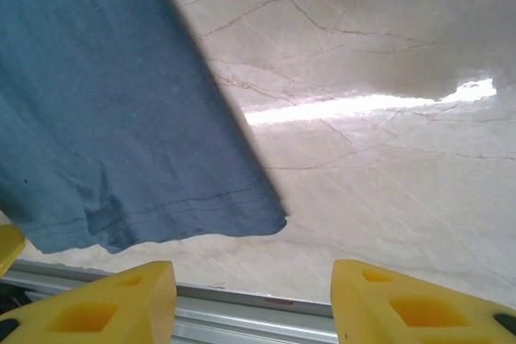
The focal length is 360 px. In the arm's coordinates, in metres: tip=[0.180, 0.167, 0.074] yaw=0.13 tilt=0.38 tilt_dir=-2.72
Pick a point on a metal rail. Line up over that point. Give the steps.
Metal rail: at (259, 302)
Going straight down, the gripper lands at: (310, 143)
Error right in the picture ≈ -0.025 m
Error up in the picture ≈ -0.137 m
Picture right, in the arm's axes = (cos(yaw), sin(yaw)) = (cos(0.13), sin(0.13)) = (0.992, 0.130)
Picture up, in the arm's axes = (-sin(yaw), cos(yaw)) = (-0.130, 0.992)
Move = error right · picture right + error up · picture up = -0.025 · (0.992, 0.130) + (-0.137) · (-0.130, 0.992) = (-0.007, -0.139) m
New position = tip + move = (0.180, 0.167) + (-0.007, -0.139) = (0.173, 0.028) m
Length of the move = √((-0.007)² + (-0.139)²) = 0.139 m
Already lined up (within 0.02 m)? 0.139 ≥ 0.02, so no
